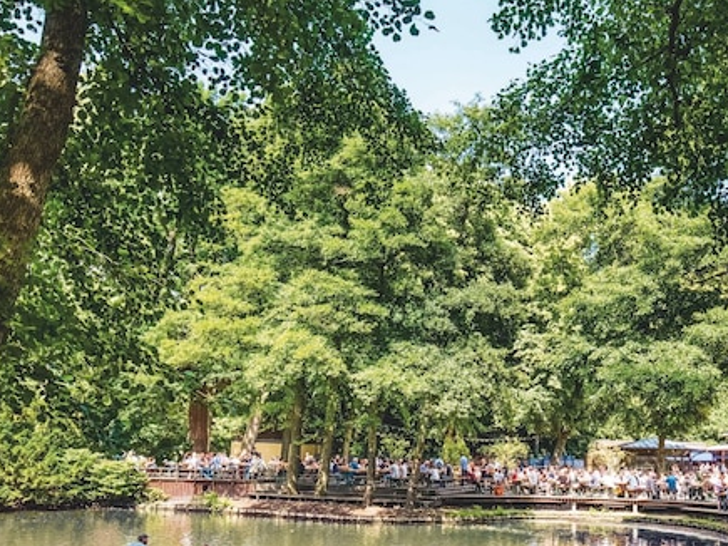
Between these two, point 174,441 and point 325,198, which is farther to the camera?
point 174,441

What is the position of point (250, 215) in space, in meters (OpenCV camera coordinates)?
(-4.35, -2.21, 33.66)

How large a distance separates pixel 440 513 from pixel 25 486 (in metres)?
15.0

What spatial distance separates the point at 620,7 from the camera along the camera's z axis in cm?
813

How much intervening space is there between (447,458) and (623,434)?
10.1 metres

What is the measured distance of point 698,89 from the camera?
839 cm

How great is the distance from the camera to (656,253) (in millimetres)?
23782

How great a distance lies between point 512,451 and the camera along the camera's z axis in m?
38.5

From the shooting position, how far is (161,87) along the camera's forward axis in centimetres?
725

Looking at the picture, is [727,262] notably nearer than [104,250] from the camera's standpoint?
No

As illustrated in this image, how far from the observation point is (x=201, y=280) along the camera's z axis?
3273 cm

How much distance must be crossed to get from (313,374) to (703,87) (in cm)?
2174

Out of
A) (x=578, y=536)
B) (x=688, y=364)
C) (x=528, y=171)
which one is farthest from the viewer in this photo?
(x=578, y=536)

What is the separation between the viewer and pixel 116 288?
7.64m

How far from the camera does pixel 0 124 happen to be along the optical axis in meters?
6.11

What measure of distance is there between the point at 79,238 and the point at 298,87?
7.55ft

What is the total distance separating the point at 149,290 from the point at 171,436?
32759 mm

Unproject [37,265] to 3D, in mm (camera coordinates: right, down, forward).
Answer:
(-2350, -31, 6384)

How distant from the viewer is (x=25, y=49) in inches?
242

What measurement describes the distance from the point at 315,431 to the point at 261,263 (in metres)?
13.0

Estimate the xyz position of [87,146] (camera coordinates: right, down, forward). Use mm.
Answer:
(-2218, -1011, 7171)

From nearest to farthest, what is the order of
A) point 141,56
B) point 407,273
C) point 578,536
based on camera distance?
point 141,56 → point 578,536 → point 407,273

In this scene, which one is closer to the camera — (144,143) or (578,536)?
(144,143)
